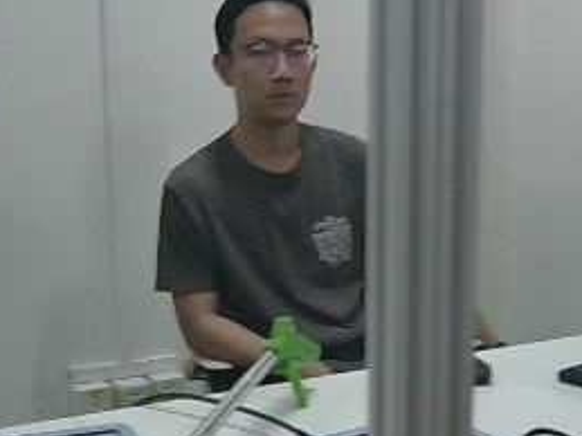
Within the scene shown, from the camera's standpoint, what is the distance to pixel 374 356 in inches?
24.03

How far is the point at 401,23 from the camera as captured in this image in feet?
1.861

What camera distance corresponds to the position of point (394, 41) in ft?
1.869

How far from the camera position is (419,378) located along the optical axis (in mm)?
597

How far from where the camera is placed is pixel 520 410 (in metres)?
1.223

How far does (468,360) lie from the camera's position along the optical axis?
2.007 ft

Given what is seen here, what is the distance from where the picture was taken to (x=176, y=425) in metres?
1.079

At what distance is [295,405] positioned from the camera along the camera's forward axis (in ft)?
3.762
